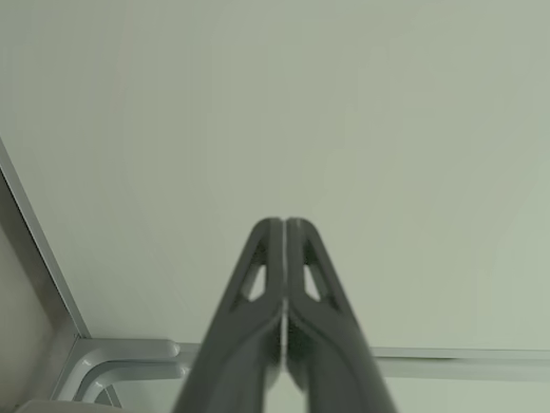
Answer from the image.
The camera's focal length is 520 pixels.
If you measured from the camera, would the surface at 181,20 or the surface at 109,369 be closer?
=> Looks like the surface at 181,20.
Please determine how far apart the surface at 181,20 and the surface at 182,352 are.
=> That's roughly 56.5 centimeters.
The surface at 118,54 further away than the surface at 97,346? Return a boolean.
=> false
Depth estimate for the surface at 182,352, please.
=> I'd say 88.2 centimeters.
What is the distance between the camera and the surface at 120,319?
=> I'd say 84.9 centimeters.
